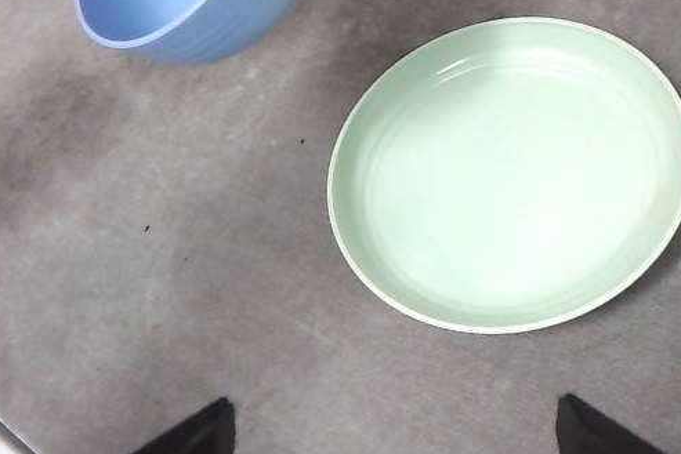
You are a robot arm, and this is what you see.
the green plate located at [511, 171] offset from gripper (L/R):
Right by 6.9 cm.
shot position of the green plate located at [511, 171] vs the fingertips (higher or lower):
Higher.
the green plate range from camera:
36.8 cm.
